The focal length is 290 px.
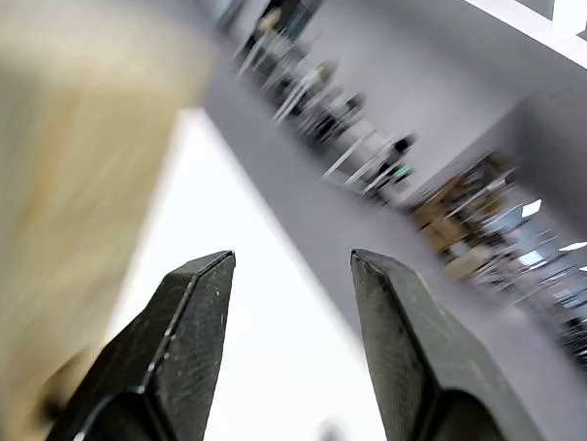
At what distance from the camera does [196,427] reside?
64 millimetres

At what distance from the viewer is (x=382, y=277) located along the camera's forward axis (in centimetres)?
7.1

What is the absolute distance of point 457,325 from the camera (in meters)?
0.058

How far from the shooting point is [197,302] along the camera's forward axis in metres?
0.068

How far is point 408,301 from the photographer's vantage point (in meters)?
0.063

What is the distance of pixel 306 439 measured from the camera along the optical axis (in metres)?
0.268

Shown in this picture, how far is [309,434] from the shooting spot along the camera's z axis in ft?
0.897

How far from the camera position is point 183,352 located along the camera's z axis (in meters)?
0.060

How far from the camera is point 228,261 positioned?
9.3cm

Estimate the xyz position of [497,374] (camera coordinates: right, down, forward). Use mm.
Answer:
(36, 27, 50)

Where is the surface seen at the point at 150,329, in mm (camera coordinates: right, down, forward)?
(-29, 22, 58)

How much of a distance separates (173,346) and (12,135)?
0.054m

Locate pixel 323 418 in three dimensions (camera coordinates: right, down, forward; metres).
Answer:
(0.032, 0.208, 0.297)
